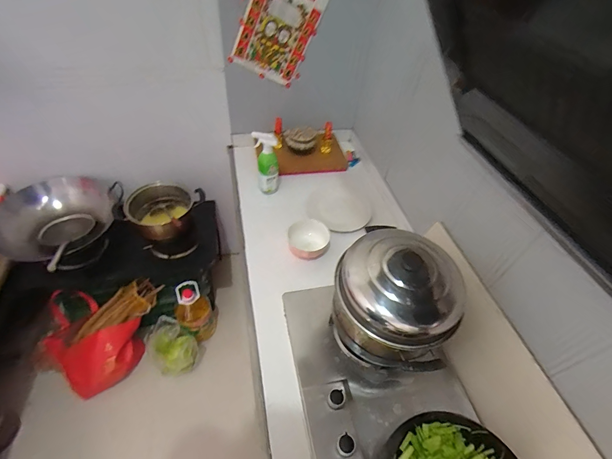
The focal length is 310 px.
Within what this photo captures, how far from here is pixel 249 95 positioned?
1.175 m

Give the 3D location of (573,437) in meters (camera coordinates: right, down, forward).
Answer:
(0.491, 0.382, 0.577)

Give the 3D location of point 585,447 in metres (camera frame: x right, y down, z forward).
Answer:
(0.499, 0.389, 0.561)

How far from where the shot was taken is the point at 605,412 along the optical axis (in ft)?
1.750

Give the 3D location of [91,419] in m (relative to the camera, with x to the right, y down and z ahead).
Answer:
(-0.897, 0.794, 1.314)

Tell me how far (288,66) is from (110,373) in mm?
1405

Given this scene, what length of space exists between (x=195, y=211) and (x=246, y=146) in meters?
0.380

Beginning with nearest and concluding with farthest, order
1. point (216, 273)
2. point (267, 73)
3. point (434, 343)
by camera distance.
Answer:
point (434, 343) → point (267, 73) → point (216, 273)

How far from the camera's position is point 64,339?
4.033ft

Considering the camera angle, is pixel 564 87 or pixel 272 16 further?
pixel 272 16

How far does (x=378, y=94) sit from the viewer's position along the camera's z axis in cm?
131.5

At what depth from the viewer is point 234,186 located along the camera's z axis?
50.60 inches

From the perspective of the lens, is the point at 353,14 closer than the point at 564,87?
No

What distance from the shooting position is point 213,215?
126.2 centimetres

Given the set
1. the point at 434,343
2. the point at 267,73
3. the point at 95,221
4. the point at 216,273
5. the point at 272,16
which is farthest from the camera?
the point at 216,273

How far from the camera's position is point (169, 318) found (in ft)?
4.629

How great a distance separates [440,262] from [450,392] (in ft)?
1.710

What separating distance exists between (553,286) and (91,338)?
150.8 centimetres

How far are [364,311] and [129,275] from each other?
106.9cm

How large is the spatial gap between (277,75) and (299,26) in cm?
17.4

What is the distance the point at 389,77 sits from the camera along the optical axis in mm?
1274

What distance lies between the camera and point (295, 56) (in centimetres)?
111.8

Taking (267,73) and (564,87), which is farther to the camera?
(267,73)
